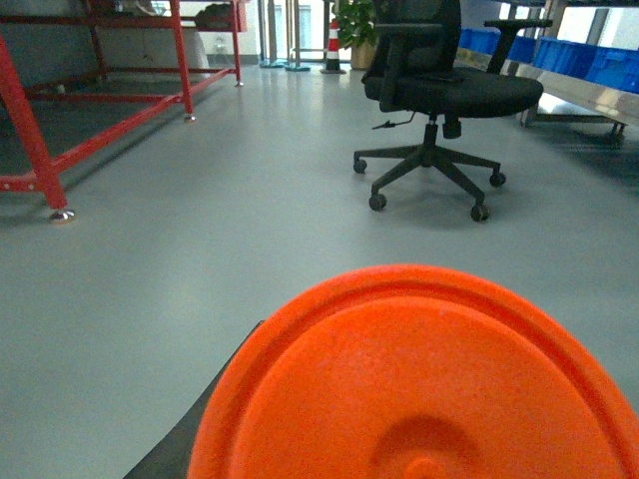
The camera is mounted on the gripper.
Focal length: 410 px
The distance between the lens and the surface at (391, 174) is 152.4 centimetres.
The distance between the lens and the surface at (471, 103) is 121.6 centimetres.
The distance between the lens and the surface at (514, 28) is 148.8 centimetres.
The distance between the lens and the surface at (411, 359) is 8.9 centimetres.
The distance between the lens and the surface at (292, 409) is 8.6 centimetres.
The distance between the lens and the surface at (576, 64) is 193.1 centimetres.
